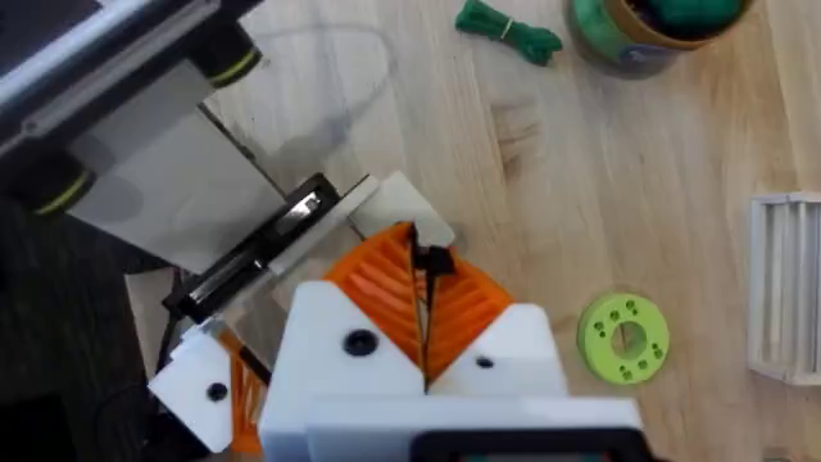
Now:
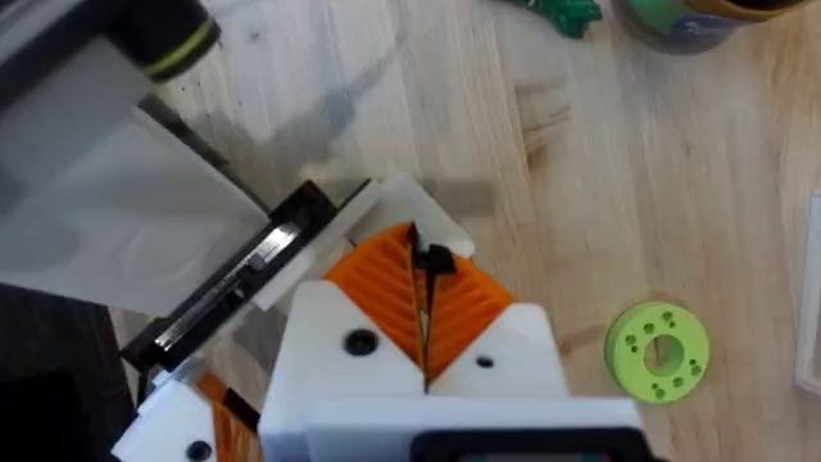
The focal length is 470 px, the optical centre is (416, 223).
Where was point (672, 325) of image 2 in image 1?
[635, 312]
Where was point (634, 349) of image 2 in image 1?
[602, 335]
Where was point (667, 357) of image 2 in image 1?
[632, 342]
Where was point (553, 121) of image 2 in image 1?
[525, 135]
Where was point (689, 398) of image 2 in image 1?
[654, 379]
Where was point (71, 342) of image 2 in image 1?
[64, 366]
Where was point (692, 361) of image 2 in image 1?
[654, 345]
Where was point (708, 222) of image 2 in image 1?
[663, 222]
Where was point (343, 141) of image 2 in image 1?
[342, 149]
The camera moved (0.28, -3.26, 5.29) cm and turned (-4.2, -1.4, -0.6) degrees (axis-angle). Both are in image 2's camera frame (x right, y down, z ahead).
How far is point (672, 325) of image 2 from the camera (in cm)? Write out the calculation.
Same point in image 1: (635, 312)
Lens distortion: small
Without the rotation = (635, 312) rotated by (4.2, 1.4, 0.6) degrees = (646, 280)
Disparity in y = 280 − 325 = -45 px
Pixels from centre = 280 − 223 = 57 px
Depth = (focal length × move down − pixels from centre × move ahead) ÷ disparity = (470 × (-3.26) − 57 × 5.29) ÷ (-45) = (-1532.2 − 301.53) ÷ (-45) = -1833.73 ÷ (-45) = 40.7 cm
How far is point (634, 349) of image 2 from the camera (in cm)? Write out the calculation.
Same point in image 1: (602, 335)
Lens distortion: small
Without the rotation = (602, 335) rotated by (4.2, 1.4, 0.6) degrees = (612, 302)
Disparity in y = 302 − 349 = -47 px
Pixels from centre = 302 − 223 = 79 px
Depth = (focal length × move down − pixels from centre × move ahead) ÷ disparity = (470 × (-3.26) − 79 × 5.29) ÷ (-47) = (-1532.2 − 417.91) ÷ (-47) = -1950.11 ÷ (-47) = 41.5 cm
